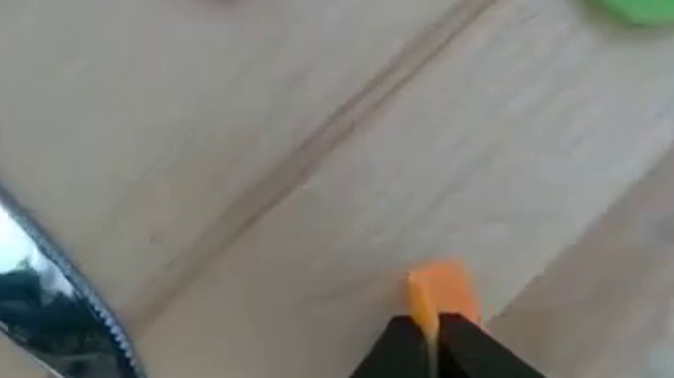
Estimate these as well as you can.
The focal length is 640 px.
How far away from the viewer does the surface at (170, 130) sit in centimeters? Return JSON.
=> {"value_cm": 10.4}
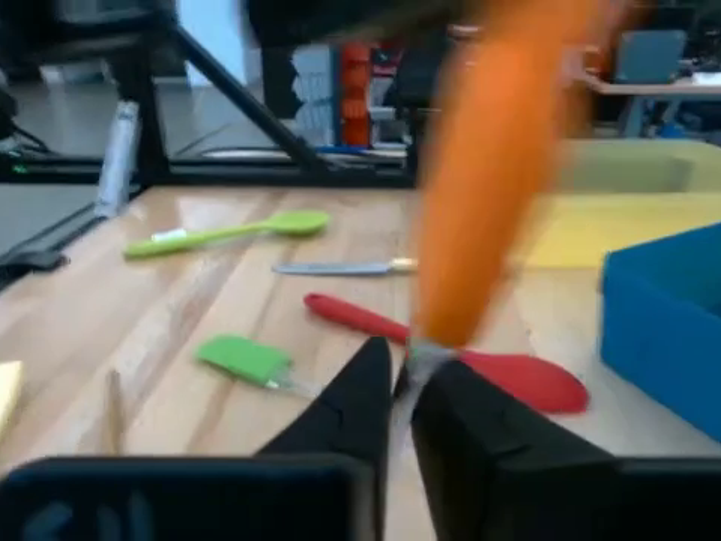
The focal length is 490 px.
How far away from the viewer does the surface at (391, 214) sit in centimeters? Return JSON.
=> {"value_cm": 54.6}
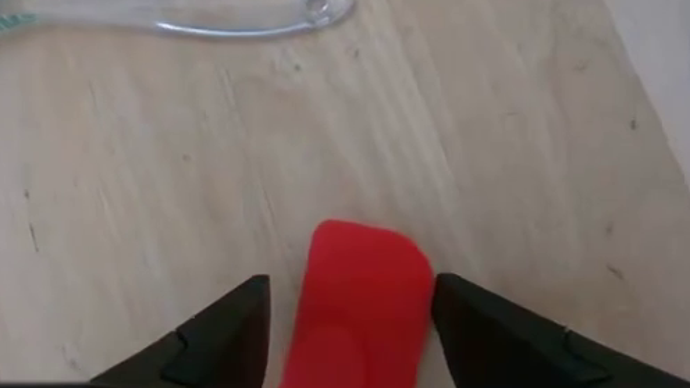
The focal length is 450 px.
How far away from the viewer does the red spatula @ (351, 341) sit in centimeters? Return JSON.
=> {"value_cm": 10.0}
